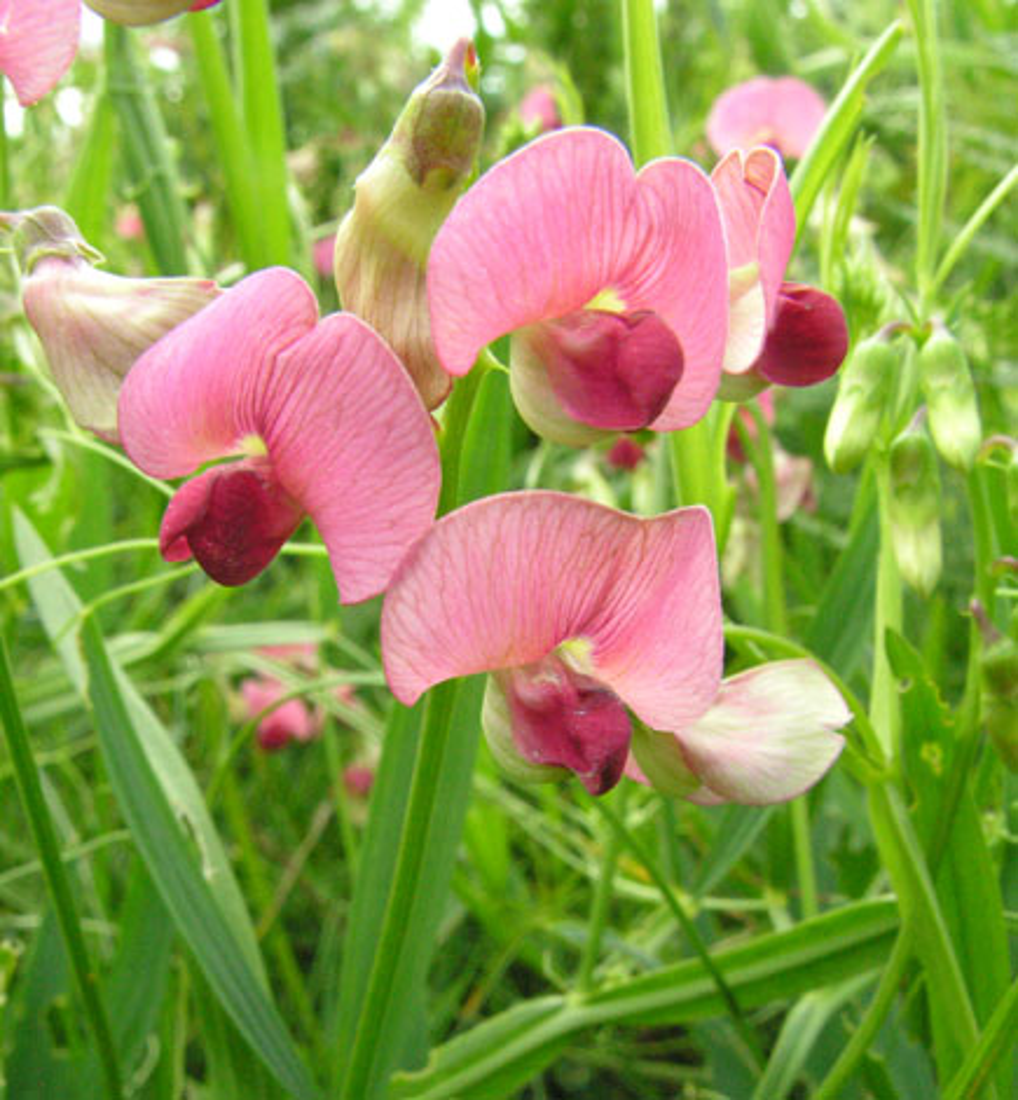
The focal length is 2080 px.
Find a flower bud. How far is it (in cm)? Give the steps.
Position in the image: (410, 214)
Edge pixels: (424, 401), (462, 40)
Apparent span = sqrt((462 - 424)**2 + (401 - 40)**2) = 363 px
Actual span ~ 2.1 cm
Distance = focal length * actual span / apparent span = 2080 * 2.1 / 363 = 12.0 cm
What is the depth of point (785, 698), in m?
0.14
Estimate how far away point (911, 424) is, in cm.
16.4
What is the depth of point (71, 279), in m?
0.12
